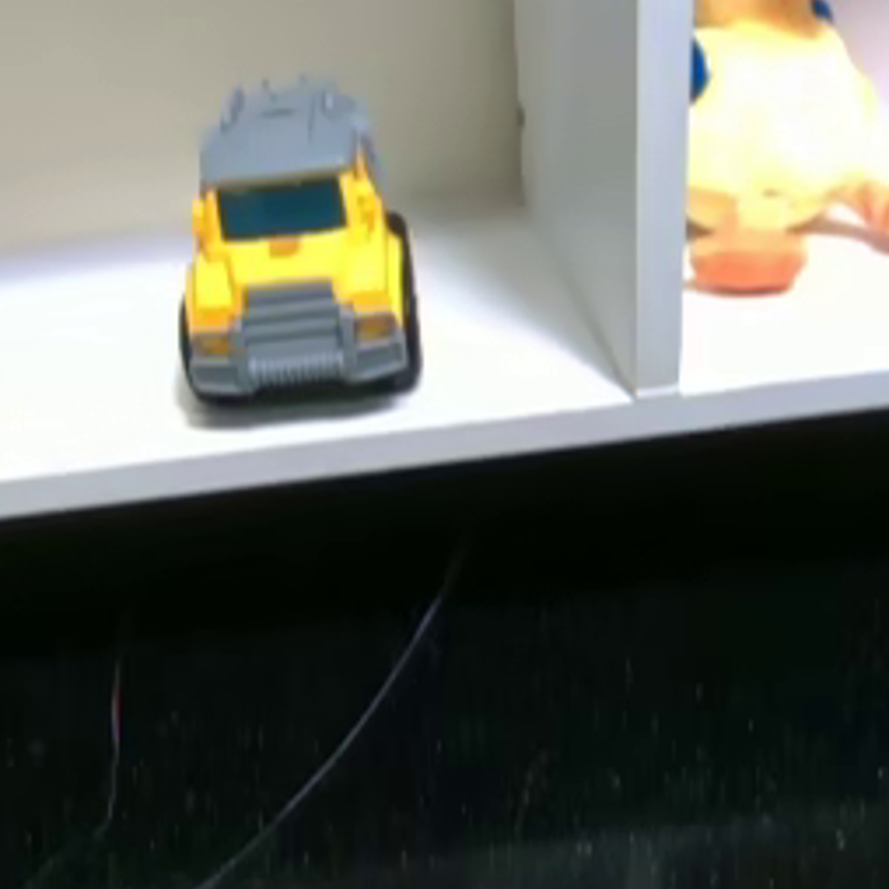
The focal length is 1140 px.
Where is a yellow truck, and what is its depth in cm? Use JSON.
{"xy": [299, 313], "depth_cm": 28.4}
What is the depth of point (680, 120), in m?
0.258
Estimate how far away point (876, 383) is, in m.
0.293
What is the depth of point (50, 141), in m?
0.442
